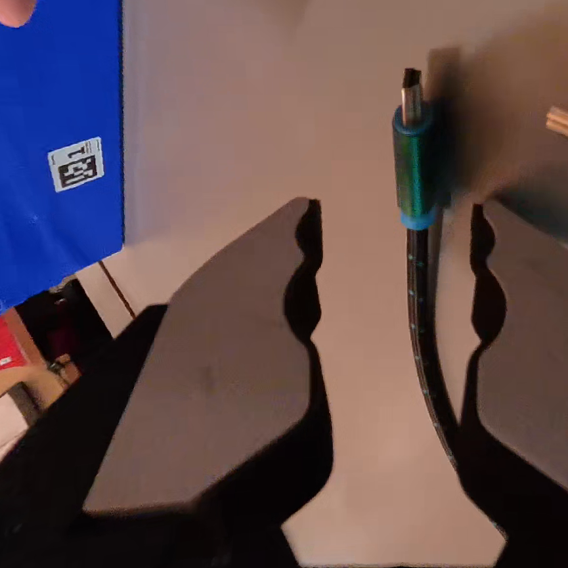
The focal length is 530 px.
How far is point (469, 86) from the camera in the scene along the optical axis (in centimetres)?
12.3

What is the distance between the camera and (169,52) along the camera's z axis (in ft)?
0.839

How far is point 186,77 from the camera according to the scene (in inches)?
9.90

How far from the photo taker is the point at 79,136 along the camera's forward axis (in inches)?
13.28

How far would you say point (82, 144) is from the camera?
0.343 metres

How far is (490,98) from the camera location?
11.9 cm

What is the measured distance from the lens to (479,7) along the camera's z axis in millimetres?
111

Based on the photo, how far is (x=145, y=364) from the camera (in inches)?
3.44
